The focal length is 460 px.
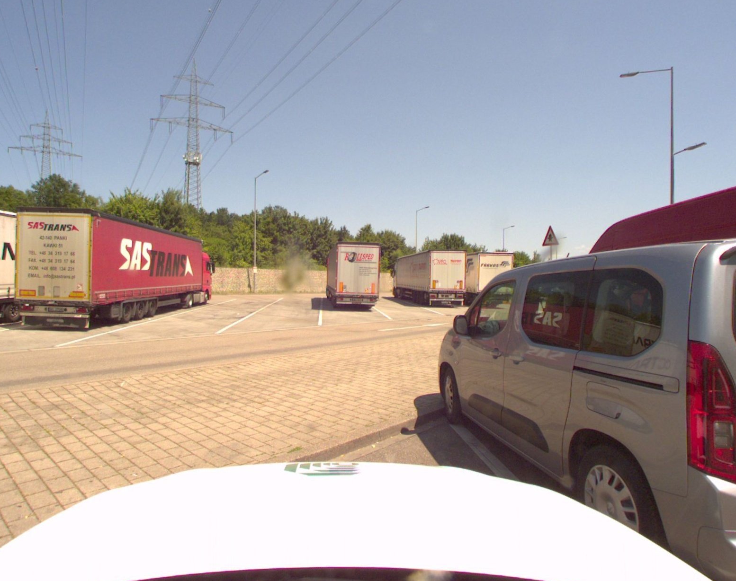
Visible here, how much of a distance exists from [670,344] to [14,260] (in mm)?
19802

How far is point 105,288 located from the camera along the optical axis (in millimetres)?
14849

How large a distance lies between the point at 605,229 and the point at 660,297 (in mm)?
5474

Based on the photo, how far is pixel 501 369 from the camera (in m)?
3.90

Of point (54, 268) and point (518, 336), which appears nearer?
point (518, 336)

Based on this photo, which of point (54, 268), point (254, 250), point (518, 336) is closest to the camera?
point (518, 336)

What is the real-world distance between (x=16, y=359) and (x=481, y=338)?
389 inches

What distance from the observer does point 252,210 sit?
182ft

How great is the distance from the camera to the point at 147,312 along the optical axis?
18.9 meters

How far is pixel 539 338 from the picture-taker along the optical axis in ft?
11.3

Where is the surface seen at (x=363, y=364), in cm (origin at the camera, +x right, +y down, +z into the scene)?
(-15, 133, 847)

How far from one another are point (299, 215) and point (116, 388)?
53.9 metres

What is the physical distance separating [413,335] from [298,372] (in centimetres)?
753

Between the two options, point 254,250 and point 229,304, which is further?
point 254,250

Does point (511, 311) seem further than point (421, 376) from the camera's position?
No

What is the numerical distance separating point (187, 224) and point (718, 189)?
4440cm

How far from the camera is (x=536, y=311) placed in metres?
3.68

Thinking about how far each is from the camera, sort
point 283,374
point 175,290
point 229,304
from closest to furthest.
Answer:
point 283,374
point 175,290
point 229,304

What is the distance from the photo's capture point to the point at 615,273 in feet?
9.24

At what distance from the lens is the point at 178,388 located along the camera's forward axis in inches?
238

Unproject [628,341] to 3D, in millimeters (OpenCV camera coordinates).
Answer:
(1382, 274, 2671)

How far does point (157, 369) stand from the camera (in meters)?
8.03

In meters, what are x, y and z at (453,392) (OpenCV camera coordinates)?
(0.93, 1.14, 5.35)
